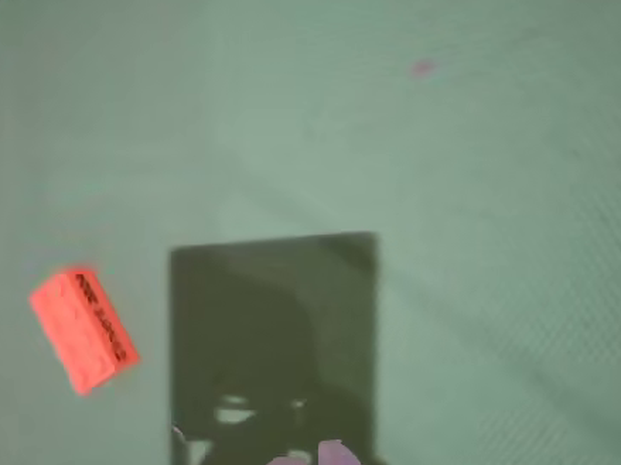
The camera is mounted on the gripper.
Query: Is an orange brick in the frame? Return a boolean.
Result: true
